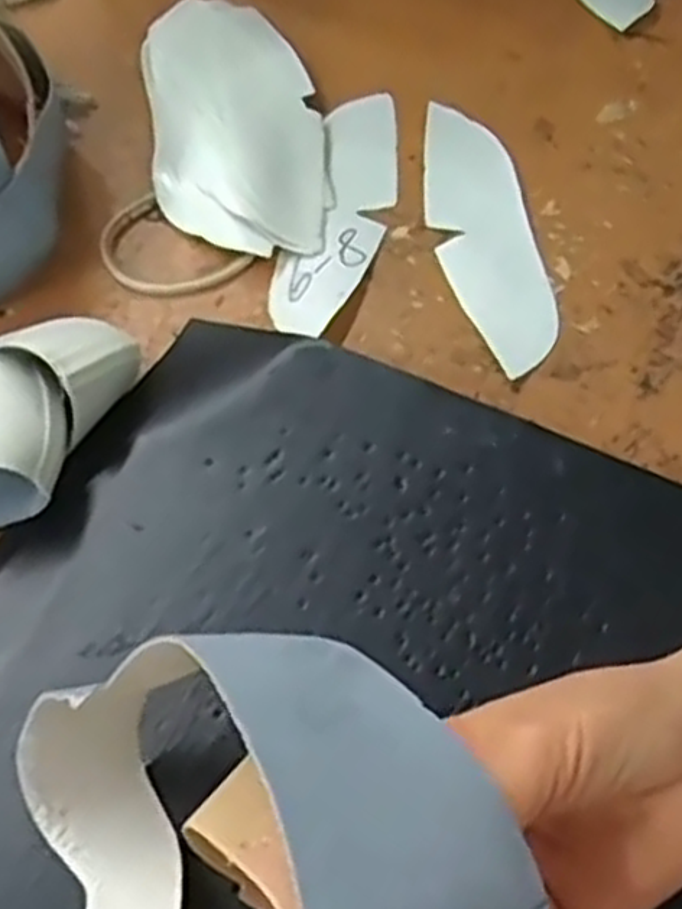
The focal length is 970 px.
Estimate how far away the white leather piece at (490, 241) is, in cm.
56.0
